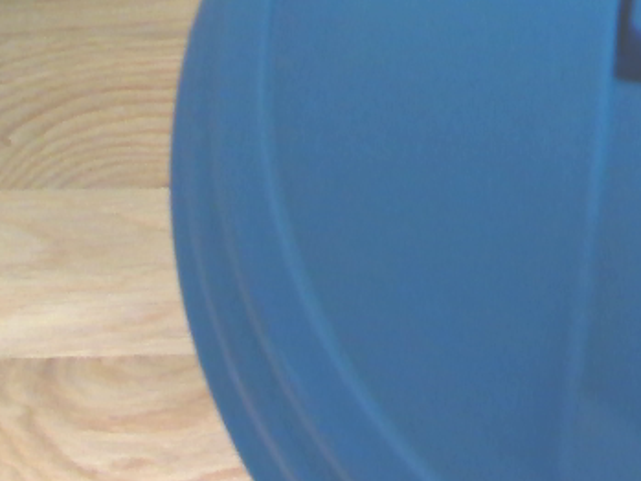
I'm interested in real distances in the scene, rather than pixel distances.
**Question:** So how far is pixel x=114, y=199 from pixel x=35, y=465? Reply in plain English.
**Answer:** approx 7.8 cm

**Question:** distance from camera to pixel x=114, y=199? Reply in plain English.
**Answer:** It's about 33.6 cm away.

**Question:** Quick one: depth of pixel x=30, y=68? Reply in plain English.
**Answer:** It's about 35.2 cm away.

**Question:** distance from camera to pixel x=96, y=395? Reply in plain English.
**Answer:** It's 31.6 cm away.

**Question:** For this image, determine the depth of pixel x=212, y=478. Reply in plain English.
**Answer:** The camera is 30.6 cm from pixel x=212, y=478.

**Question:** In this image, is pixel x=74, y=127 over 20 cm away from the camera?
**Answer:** yes

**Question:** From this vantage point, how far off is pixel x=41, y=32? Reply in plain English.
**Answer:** It's roughly 35.6 cm from the lens.

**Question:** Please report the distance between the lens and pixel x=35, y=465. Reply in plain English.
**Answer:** It's about 31.1 cm away.

